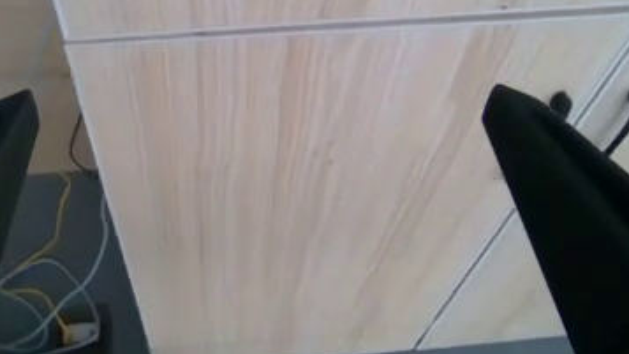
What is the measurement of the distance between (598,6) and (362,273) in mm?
446

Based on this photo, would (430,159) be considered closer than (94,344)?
Yes

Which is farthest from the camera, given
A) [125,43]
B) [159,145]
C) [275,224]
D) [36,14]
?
[36,14]

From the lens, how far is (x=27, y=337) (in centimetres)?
107.3

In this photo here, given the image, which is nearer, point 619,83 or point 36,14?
point 619,83

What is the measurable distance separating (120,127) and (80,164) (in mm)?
854

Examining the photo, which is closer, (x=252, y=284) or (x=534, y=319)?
(x=252, y=284)

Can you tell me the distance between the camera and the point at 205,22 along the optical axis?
0.41 m

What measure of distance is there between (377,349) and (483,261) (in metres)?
0.34

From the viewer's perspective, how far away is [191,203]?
60.1cm

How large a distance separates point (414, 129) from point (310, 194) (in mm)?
130

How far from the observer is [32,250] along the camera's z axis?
1.16m

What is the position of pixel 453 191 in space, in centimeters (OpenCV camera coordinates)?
(15.0, 1.4, 67.2)

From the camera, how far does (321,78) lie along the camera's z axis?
1.588ft

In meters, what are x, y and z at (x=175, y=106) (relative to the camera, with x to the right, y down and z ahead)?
(-0.116, -0.059, 0.477)

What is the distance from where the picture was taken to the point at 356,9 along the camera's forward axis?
0.43m

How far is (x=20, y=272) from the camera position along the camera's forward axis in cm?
113.6

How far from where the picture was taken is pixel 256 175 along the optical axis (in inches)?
22.80

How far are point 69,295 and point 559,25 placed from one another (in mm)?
999

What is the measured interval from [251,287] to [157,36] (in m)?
0.46

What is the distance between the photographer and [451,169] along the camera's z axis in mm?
635

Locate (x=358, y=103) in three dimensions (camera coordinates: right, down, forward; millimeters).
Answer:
(38, -65, 519)

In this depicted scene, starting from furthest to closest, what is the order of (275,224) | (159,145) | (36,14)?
(36,14), (275,224), (159,145)
